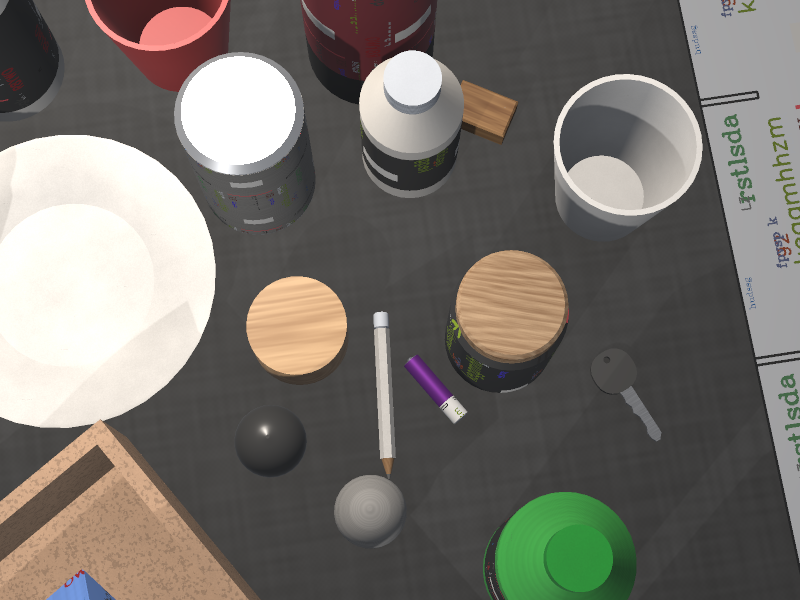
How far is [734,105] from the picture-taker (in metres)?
1.573

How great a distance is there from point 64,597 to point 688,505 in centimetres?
34.3

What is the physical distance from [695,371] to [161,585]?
32.4cm

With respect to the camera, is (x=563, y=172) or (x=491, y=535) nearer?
(x=563, y=172)

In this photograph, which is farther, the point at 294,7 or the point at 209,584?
the point at 294,7

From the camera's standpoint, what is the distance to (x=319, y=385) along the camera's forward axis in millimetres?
805

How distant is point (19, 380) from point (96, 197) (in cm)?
11.5

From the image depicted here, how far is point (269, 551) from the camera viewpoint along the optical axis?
78.4 cm

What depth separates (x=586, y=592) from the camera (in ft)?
2.131

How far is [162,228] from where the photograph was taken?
814 millimetres

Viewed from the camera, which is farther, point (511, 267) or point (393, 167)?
point (393, 167)

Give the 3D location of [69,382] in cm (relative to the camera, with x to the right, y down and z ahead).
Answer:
(-18.7, 4.7, 79.5)

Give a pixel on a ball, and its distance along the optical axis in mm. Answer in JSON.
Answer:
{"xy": [270, 441], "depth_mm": 758}

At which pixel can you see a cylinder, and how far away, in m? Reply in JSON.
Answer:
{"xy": [298, 330], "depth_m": 0.776}

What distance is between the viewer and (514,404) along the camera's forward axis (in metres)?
0.803

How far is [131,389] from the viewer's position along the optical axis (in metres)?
0.787

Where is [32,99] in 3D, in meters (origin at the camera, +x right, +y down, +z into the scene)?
(-0.214, -0.117, 0.821)

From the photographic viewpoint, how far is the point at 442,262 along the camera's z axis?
821 mm

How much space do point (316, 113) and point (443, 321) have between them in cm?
14.7
